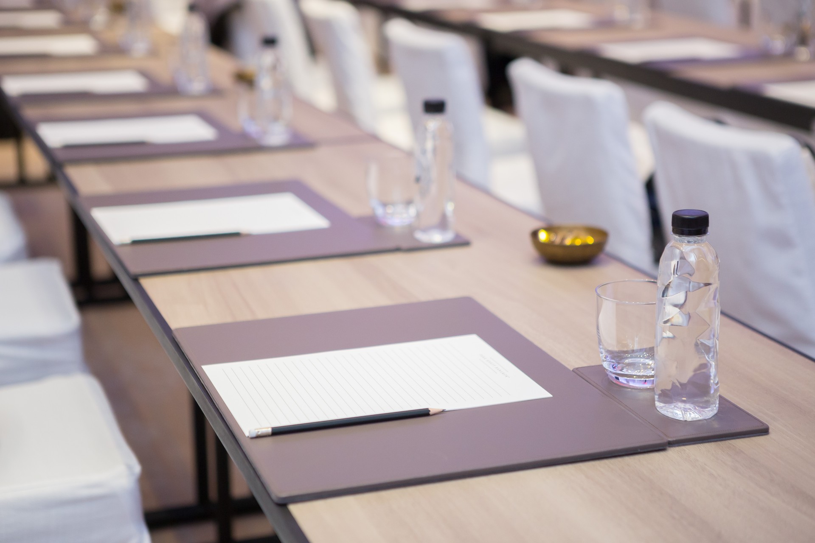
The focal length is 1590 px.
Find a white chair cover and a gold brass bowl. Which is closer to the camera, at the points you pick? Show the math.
White chair cover: pixel (583, 156), depth ≈ 249.4 cm
Gold brass bowl: pixel (569, 243), depth ≈ 187.7 cm
Depths: 187.7 < 249.4
Closer to the camera: gold brass bowl
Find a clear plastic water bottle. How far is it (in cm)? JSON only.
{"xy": [688, 321], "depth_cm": 145.2}
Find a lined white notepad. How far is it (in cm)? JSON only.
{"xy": [369, 382], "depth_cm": 152.3}
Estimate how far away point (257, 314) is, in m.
1.71
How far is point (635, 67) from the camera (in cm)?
321.9
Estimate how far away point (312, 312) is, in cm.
171.6
